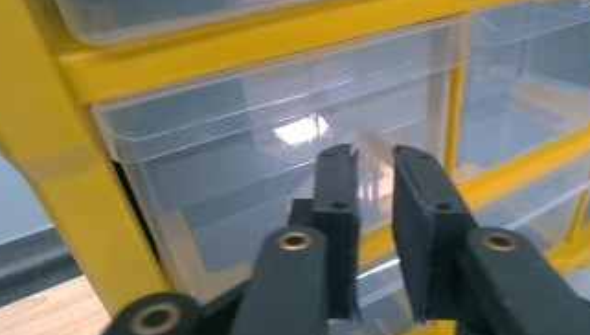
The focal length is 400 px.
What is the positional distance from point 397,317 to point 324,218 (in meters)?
0.163

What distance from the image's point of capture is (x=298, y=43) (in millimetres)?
110

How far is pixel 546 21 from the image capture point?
5.67 inches

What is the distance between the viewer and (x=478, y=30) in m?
0.135

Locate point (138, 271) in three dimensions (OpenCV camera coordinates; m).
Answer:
(-0.045, 0.030, 0.121)

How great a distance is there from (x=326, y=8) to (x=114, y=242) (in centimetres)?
8.6

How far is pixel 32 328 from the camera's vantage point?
1.065ft

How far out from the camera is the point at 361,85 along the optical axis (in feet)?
0.411

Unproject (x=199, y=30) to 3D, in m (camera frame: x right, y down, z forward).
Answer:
(-0.023, -0.033, 0.099)

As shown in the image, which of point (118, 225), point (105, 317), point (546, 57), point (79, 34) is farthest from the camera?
point (105, 317)

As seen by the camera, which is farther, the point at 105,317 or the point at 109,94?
the point at 105,317

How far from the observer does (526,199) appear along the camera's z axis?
195 mm

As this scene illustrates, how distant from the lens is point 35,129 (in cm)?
9.0

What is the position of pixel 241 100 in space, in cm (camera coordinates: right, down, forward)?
(-1.4, -1.8, 11.0)

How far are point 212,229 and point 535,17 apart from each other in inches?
5.47

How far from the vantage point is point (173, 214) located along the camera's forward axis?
11.5 cm

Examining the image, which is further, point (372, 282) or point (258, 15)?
point (372, 282)

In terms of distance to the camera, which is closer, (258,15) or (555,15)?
(258,15)

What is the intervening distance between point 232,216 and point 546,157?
0.169 m

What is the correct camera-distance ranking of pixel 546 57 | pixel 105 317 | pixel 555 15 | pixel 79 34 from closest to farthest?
pixel 79 34 → pixel 555 15 → pixel 546 57 → pixel 105 317

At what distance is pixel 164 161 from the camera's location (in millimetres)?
115

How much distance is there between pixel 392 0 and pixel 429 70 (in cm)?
3.1

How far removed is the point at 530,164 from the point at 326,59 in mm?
137
